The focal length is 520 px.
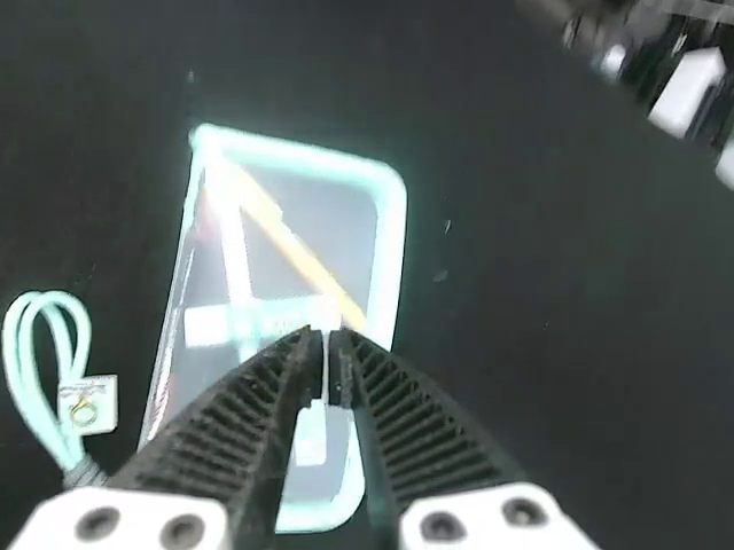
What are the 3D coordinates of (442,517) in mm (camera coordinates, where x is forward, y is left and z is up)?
(77, -12, -37)

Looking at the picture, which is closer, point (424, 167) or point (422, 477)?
point (422, 477)

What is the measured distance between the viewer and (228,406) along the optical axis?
106 millimetres

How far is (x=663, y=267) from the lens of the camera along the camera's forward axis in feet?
1.21

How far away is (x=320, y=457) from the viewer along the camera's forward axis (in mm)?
306

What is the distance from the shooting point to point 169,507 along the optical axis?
2.96 inches

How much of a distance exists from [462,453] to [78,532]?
2.36 inches

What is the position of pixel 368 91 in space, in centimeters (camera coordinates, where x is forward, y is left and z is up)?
(34.4, -0.6, 11.6)

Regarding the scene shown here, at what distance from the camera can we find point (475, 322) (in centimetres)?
33.6

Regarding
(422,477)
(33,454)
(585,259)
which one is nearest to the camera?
(422,477)

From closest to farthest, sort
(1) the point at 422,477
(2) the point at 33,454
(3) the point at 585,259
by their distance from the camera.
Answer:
(1) the point at 422,477 < (2) the point at 33,454 < (3) the point at 585,259

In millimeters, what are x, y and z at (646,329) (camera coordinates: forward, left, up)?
(360, -197, -43)

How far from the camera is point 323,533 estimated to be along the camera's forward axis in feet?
1.00

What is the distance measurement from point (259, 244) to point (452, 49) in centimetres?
19.0

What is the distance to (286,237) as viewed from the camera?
0.31 meters

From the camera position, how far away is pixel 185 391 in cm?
29.4

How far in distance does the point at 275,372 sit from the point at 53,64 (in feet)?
0.95

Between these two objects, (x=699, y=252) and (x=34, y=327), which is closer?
(x=34, y=327)

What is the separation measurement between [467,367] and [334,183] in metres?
0.14

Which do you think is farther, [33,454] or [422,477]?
[33,454]

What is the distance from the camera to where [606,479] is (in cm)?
34.0

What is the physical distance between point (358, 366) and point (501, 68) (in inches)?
12.18

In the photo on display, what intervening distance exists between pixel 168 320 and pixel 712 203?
385 millimetres
